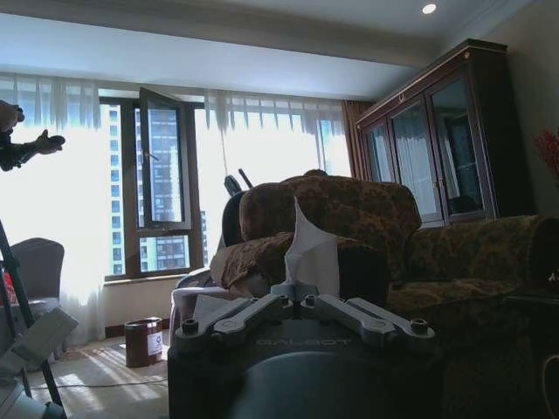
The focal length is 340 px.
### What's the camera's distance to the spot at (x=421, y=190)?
3.140 metres

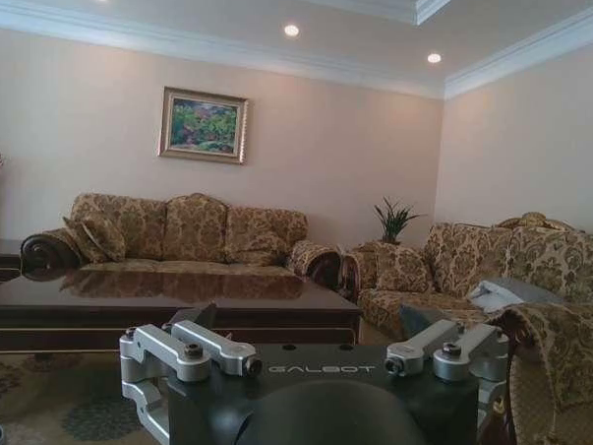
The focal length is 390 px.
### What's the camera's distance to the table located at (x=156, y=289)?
1.915 metres

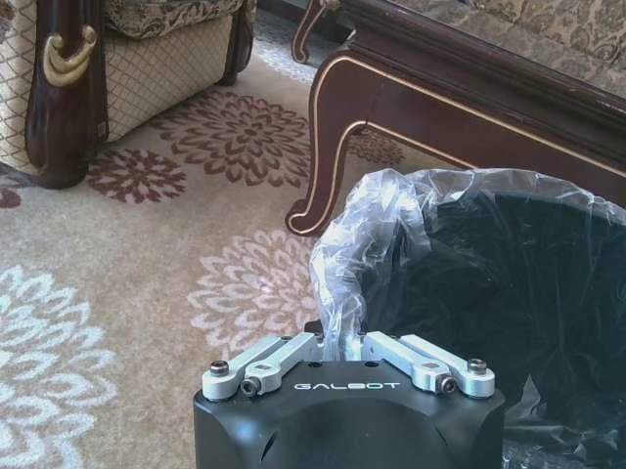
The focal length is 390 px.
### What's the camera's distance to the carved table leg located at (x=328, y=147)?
0.777 metres

